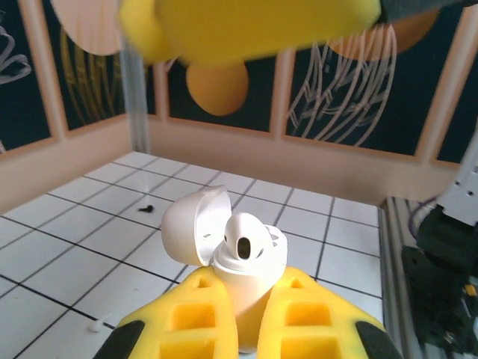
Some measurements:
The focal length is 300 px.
Input: Is the seated white earbud too wide to fit between gripper fingers opened all the way to 3 cm? Answer yes or no.
Output: No
Input: So if the seated white earbud @ (246, 235) were to go to where the lid @ (193, 224) is, what's that move in the camera's left/right, up/down and forward/back?
Output: 1.5 cm left, 0.3 cm up, 0.0 cm back
